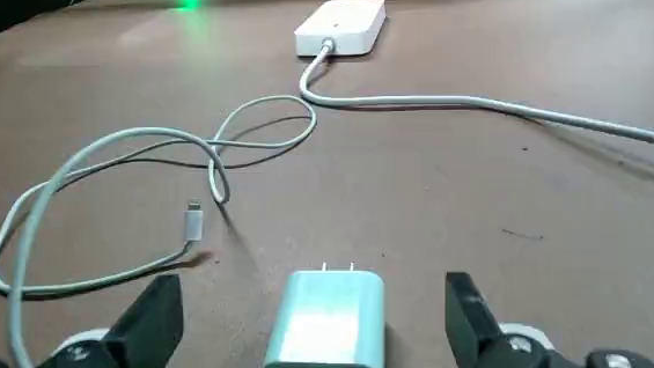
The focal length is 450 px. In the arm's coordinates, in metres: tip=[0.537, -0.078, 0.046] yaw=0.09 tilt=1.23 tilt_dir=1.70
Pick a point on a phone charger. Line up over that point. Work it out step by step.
Phone charger: at (325, 333)
Spot straight below the gripper: (324, 320)
Error right in the image ≈ 0.001 m
Error up in the image ≈ -0.005 m
Image right, in the arm's axes = (cos(yaw), sin(yaw)) = (cos(0.09), sin(0.09)) = (0.996, 0.090)
Image up, in the arm's axes = (-sin(yaw), cos(yaw)) = (-0.090, 0.996)
Move = error right × image right + error up × image up = 0.001 × (0.996, 0.090) + (-0.005) × (-0.090, 0.996) = (0.001, -0.005) m
New position = tip + move = (0.537, -0.078) + (0.001, -0.005) = (0.538, -0.083) m
Length of the move = √(0.001² + (-0.005)²) = 0.005 m
Already lined up (within 0.02 m)? 0.005 < 0.02, so yes
